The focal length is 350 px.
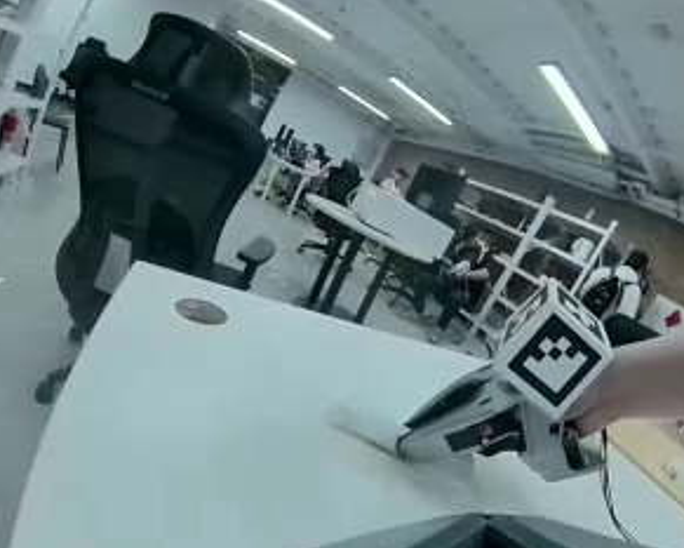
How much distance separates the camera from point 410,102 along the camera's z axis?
557.5cm

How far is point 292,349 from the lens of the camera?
424mm

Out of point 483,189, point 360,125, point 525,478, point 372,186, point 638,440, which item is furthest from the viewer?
point 360,125

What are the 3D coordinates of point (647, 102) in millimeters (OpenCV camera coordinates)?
(2382, -1637, 2207)

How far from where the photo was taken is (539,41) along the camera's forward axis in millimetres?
2646

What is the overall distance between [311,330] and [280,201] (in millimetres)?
5987

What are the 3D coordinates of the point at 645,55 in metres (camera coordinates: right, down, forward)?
(1.969, -1.753, 1.825)

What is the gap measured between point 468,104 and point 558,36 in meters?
2.58

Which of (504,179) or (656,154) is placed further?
(504,179)

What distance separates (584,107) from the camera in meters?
2.45

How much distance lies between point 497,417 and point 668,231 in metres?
4.29

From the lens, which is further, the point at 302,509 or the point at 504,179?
the point at 504,179

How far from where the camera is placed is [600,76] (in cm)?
218.2

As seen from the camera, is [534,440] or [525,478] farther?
[525,478]

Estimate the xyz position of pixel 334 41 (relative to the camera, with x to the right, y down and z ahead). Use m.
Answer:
(-0.289, -3.317, 5.007)

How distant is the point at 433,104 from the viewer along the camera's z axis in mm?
5138

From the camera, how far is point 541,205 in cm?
377.6

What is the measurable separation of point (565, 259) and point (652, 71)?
7.067ft

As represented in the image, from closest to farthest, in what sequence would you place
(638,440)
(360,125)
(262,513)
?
1. (262,513)
2. (638,440)
3. (360,125)

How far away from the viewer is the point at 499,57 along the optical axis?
3.34 m

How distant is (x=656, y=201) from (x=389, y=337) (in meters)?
4.05

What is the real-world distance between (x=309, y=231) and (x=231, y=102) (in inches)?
174.58

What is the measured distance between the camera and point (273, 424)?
28.9cm
